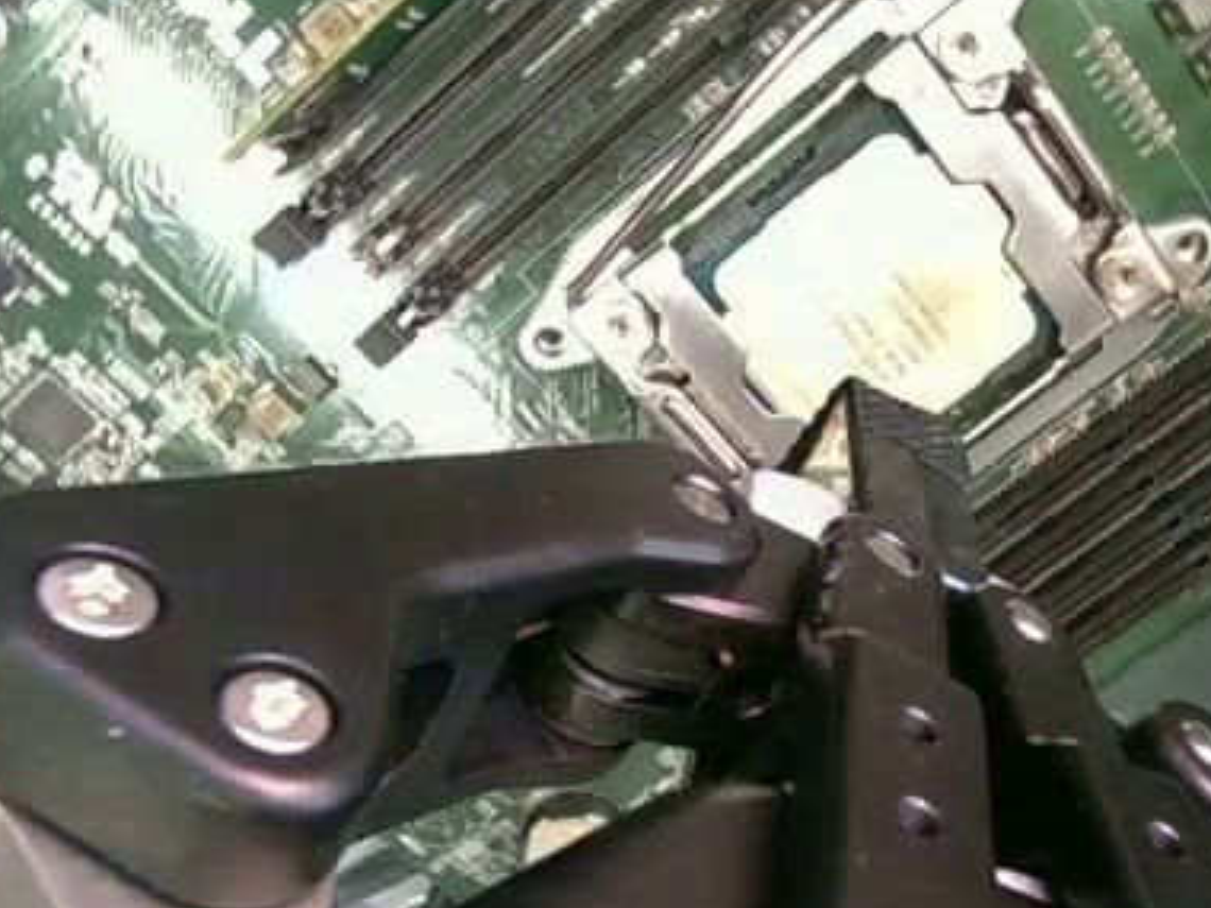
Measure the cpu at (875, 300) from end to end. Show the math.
Real size ≈ 4.8 cm
Opposite edges: (764, 385), (998, 209)
Size in the image = √((998 - 764)² + (385 - 209)²) = 293 px
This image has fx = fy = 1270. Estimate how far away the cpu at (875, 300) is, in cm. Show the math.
Depth = focal length · real size / size in the image = 1270 · 4.8 / 293 = 20.8 cm
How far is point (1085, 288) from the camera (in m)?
0.21
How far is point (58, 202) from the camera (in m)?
0.20
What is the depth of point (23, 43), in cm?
19.1
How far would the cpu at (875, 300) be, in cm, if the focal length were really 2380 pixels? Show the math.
Depth = focal length · real size / size in the image = 2380 · 4.8 / 293 = 39.0 cm
